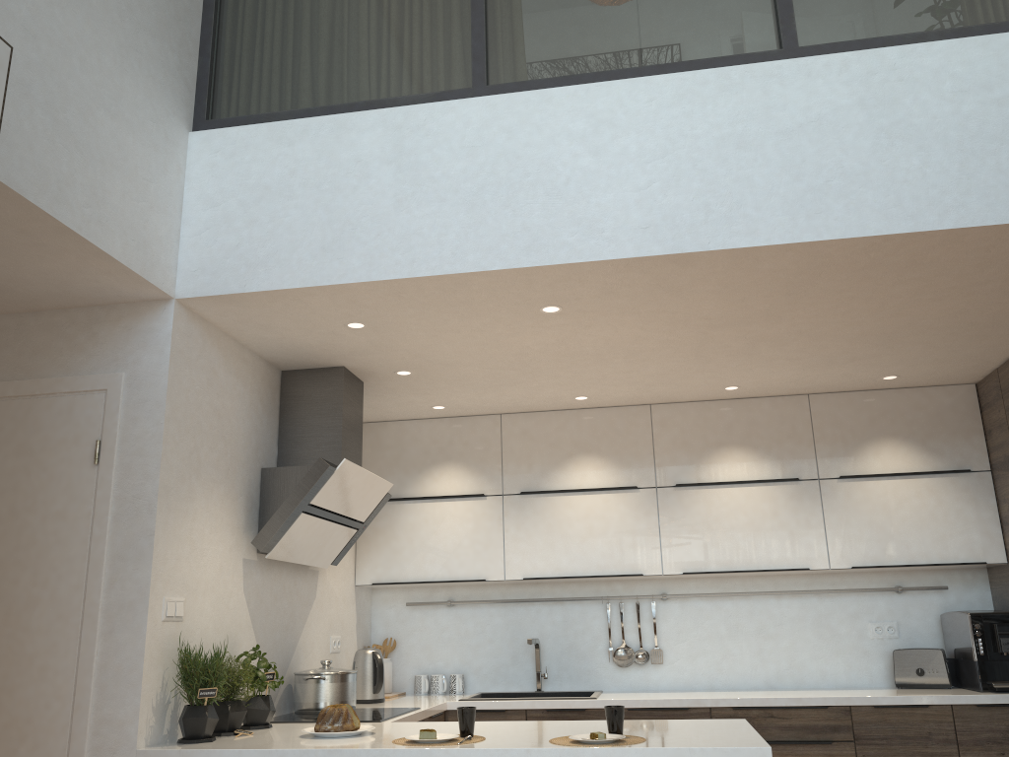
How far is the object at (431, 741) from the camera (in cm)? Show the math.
Opposite edges: (406, 741), (460, 739)
Actual span: about 17.5 cm
Span in the image = sqrt((460 - 406)^2 + (741 - 739)^2) = 54 px
Focal length: about 870 px
Depth = focal length * actual span / span in the image = 870 * 17.5 / 54 = 281.9 cm
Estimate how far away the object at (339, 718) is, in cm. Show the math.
Opposite edges: (315, 723), (360, 723)
Actual span: about 15.9 cm
Span in the image = 360 - 315 = 45 px
Depth = focal length * actual span / span in the image = 870 * 15.9 / 45 = 307.4 cm
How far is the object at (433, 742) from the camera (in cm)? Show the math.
Opposite edges: (392, 742), (485, 740)
Actual span: about 30.2 cm
Span in the image = sqrt((485 - 392)^2 + (742 - 740)^2) = 93 px
Depth = focal length * actual span / span in the image = 870 * 30.2 / 93 = 282.5 cm
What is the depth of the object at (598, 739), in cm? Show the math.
Opposite edges: (569, 735), (624, 739)
Actual span: about 17.3 cm
Span in the image = sqrt((624 - 569)^2 + (739 - 735)^2) = 55 px
Depth = focal length * actual span / span in the image = 870 * 17.3 / 55 = 273.7 cm
